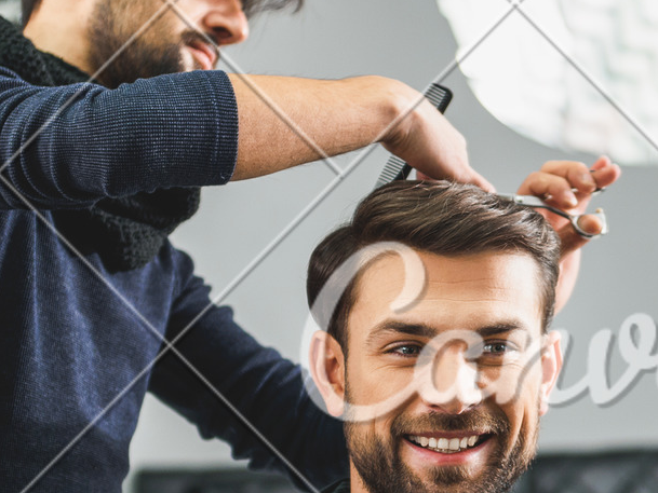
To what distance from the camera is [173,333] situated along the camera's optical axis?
1.37 metres

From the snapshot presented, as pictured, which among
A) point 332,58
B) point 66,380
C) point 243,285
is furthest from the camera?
point 243,285

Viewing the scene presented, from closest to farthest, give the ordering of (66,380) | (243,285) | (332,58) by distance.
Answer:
(66,380) < (332,58) < (243,285)

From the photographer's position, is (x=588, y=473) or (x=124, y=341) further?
(x=588, y=473)

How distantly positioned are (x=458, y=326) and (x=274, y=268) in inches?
52.4

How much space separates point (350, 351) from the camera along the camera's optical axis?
4.19 feet

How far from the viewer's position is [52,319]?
1.17m

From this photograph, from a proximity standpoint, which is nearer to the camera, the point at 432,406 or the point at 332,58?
the point at 432,406

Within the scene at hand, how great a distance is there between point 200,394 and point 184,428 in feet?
5.99

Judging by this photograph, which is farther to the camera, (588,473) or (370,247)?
(588,473)

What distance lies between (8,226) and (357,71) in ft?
1.46

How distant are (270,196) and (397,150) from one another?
1868 millimetres

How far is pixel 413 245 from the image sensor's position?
4.05 ft

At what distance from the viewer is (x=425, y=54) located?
2609 mm

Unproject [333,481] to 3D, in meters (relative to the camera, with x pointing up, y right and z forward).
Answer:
(-0.24, 0.00, 1.41)

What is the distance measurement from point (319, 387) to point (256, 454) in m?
0.17

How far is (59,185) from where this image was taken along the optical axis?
0.97m

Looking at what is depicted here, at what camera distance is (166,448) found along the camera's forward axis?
126 inches

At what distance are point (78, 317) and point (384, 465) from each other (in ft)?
1.02

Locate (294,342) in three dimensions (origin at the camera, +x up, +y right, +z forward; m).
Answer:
(-0.15, -0.05, 2.21)

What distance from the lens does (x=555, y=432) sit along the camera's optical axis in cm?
346

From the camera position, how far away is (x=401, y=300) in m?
1.24

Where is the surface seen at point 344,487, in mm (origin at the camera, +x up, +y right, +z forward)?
(-239, 15, 1382)
